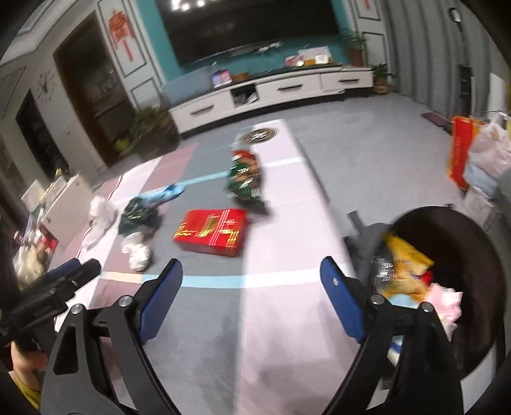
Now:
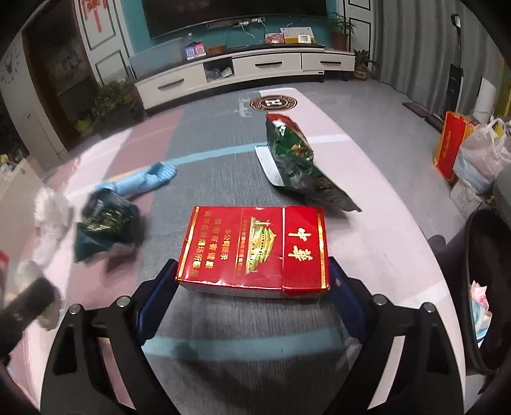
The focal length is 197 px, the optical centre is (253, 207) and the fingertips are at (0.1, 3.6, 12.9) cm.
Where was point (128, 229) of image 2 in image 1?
[150, 219]
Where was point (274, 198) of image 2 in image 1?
[230, 204]
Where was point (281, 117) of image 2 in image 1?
[242, 152]
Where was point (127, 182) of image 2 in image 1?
[153, 195]
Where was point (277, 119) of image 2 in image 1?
[237, 154]
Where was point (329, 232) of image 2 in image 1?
[254, 223]
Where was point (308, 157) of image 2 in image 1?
[250, 178]
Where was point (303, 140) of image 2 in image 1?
[252, 167]
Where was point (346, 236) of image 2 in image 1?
[264, 226]
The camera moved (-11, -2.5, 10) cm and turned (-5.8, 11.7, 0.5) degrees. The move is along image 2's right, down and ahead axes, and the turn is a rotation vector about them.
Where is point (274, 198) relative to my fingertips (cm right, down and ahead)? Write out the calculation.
Same point in image 1: (230, 204)
Lens distortion: small
Corrected for the turn = (230, 204) rotated by (5.8, -11.7, -0.5) degrees = (187, 184)
Shift in x = 187 - 274 = -87 px
Pixels from centre = 187 - 253 = -66 px
Depth = (focal length * move right - pixels from centre * move ahead) / shift = (197 * (-11) - (-66) * 10) / (-87) = (-2167 - (-660)) / (-87) = -1507 / (-87) = 17.3 cm
Right of the camera = (x - centre x) * depth / focal length = (274 - 253) * 17.3 / 197 = 1.8 cm
Down from the camera = (y - centre y) * depth / focal length = (198 - 207) * 17.3 / 197 = -0.8 cm
Offset = (right, down, depth) - fingertips = (1.8, -0.8, 17.3) - (0.1, 3.6, 12.9) = (1.7, -4.4, 4.4) cm
Between the fingers? no
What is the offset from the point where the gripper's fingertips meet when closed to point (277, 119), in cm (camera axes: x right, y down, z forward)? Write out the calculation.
Same point in image 1: (237, 154)
Lens distortion: small
Corrected for the turn = (237, 154) rotated by (5.8, -11.7, -0.5) degrees = (193, 130)
Shift in x = 193 - 277 = -84 px
Pixels from centre = 193 - 253 = -60 px
Depth = (focal length * move right - pixels from centre * move ahead) / shift = (197 * (-11) - (-60) * 10) / (-84) = (-2167 - (-600)) / (-84) = -1567 / (-84) = 18.7 cm
Right of the camera ≈ 2.4 cm
Down from the camera ≈ -9.0 cm
Offset = (right, down, depth) - fingertips = (2.4, -9.0, 18.7) - (0.1, 3.6, 12.9) = (2.3, -12.6, 5.8) cm
Between the fingers? no
